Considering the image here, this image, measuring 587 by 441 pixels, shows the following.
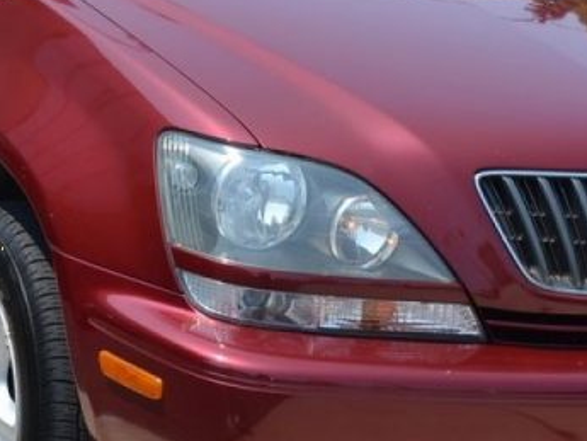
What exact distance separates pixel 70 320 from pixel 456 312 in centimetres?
66

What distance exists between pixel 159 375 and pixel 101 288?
218 millimetres

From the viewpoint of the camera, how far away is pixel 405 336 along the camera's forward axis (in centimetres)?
305

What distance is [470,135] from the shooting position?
319 centimetres

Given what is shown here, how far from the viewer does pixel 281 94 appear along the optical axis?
10.6 feet

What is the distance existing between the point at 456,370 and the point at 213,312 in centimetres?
40

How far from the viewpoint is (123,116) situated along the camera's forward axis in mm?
3220

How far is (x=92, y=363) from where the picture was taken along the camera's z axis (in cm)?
316

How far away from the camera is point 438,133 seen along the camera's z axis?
318 cm

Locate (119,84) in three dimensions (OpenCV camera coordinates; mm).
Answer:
(-300, -235, 3279)

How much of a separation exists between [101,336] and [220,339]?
243 mm

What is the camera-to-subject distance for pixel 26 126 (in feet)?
11.2

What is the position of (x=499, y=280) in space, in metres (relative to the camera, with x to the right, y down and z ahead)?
(0.33, 0.10, 3.07)

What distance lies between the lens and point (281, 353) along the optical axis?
9.77 ft

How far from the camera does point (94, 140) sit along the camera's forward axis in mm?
3251

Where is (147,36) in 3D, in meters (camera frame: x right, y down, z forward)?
(-0.26, -0.33, 3.40)

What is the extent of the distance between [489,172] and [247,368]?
53 cm

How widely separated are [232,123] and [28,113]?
485 millimetres
